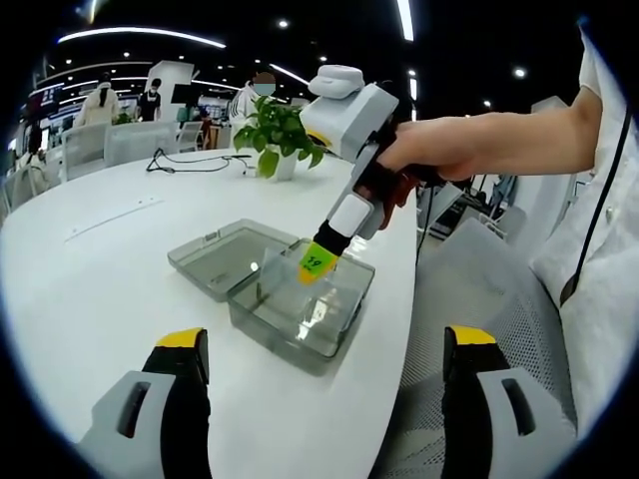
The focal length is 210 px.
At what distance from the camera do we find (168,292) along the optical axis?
0.202 m

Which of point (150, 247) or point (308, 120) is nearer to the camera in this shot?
point (308, 120)

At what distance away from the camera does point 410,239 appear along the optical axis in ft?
1.789

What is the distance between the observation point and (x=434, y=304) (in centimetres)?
28.1

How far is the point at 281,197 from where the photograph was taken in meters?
0.581

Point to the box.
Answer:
(285, 329)

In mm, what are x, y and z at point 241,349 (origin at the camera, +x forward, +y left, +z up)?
(178, 83, -112)

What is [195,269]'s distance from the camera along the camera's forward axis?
0.216 meters

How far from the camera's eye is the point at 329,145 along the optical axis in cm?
17.4

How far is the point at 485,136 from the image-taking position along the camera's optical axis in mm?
115

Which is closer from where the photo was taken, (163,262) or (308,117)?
(308,117)

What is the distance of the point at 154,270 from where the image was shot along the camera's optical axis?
22.1cm

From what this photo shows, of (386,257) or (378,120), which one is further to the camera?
(386,257)

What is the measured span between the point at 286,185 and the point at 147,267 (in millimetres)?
543

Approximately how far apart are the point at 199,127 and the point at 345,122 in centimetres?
310.5

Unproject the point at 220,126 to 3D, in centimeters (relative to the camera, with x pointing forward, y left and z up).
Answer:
(386.8, 236.2, 254.4)

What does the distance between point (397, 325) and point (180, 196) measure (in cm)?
54.9

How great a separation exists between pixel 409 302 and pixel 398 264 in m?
0.110
